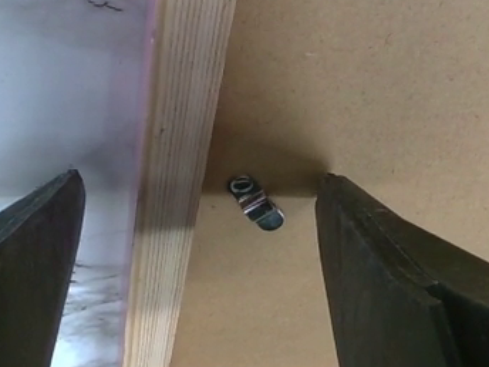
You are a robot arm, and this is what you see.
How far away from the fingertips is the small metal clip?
1.7 centimeters
